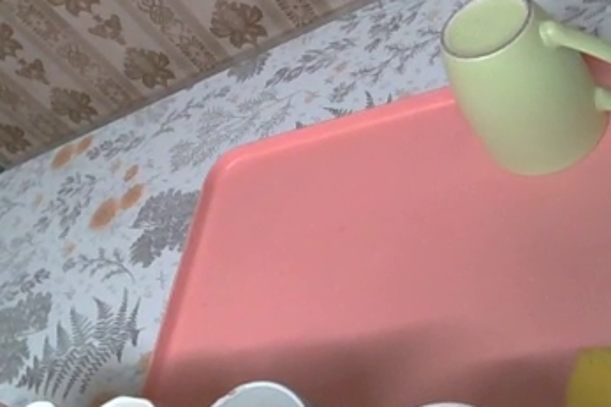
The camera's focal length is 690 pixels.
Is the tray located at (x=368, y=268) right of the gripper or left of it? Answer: right
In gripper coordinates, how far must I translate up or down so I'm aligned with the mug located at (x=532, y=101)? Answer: 8.7 centimetres down
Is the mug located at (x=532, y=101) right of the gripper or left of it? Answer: right
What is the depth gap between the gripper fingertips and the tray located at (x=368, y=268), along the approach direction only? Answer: about 32.8 centimetres
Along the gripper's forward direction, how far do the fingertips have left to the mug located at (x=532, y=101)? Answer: about 30.0 centimetres
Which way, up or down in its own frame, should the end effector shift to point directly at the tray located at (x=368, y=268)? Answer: down
